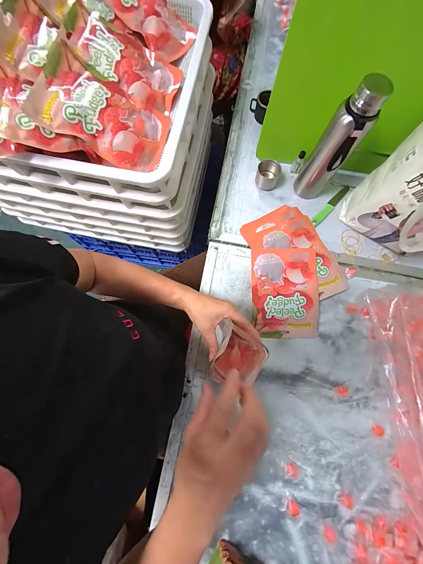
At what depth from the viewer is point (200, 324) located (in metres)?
0.381

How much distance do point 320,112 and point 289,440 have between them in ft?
2.387

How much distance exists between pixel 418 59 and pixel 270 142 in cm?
28.5

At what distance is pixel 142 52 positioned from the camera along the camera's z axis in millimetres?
439

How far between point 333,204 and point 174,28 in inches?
21.97

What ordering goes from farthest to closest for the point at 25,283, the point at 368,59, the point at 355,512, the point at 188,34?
the point at 188,34
the point at 355,512
the point at 368,59
the point at 25,283

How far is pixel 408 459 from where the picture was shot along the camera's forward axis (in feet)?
1.488

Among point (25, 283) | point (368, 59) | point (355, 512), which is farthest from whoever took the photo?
point (355, 512)

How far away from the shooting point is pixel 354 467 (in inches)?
17.83

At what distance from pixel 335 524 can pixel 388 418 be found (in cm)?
23.7

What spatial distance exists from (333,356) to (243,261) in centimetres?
31.5

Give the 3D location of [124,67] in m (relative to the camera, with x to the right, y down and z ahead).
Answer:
(-0.169, -0.416, 0.416)

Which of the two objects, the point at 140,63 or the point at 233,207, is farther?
the point at 233,207

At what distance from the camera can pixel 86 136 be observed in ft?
1.263

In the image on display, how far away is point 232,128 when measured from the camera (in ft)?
2.120

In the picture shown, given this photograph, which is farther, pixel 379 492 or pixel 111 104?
pixel 379 492

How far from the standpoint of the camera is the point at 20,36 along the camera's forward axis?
365 mm

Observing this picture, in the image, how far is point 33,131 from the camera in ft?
1.184

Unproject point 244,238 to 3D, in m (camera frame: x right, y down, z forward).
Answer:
(0.087, -0.116, 0.569)

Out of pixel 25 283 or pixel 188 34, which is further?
pixel 188 34

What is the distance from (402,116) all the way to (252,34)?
62.3cm

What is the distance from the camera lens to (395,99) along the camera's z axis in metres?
0.438

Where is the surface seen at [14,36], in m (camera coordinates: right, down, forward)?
(-0.329, -0.410, 0.358)
